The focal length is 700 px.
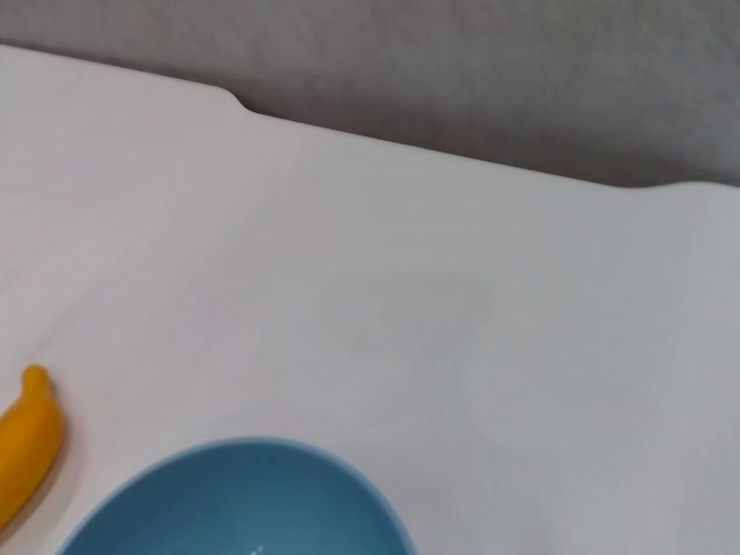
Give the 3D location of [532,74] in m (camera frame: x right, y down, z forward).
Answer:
(0.104, -0.137, 0.473)

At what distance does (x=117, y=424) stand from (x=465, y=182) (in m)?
0.268

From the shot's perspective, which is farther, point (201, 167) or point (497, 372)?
point (201, 167)

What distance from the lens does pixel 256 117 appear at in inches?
21.68

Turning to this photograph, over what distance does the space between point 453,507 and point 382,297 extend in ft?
0.443

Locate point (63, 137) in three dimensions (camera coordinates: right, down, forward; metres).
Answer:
(-0.249, -0.113, 0.559)

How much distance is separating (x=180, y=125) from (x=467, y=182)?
23.4 centimetres

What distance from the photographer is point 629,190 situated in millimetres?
462

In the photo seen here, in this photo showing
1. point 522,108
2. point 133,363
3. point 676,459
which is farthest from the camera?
point 522,108

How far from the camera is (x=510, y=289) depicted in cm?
41.8

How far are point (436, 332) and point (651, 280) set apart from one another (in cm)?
13.0

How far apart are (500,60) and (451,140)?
0.077 meters

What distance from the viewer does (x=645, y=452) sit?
345mm

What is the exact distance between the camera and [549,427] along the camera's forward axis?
358 millimetres

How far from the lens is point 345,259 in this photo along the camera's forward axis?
1.461 ft

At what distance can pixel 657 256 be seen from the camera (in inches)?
16.70

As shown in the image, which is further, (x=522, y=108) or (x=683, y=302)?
(x=522, y=108)

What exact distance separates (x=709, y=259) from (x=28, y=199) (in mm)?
462

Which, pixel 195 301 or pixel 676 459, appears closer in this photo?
pixel 676 459

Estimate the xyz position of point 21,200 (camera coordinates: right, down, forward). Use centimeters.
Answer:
(-25.9, -5.7, 51.3)

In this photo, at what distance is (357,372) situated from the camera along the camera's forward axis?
1.278 ft

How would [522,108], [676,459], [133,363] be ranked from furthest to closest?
1. [522,108]
2. [133,363]
3. [676,459]

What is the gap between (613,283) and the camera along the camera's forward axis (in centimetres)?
41.4
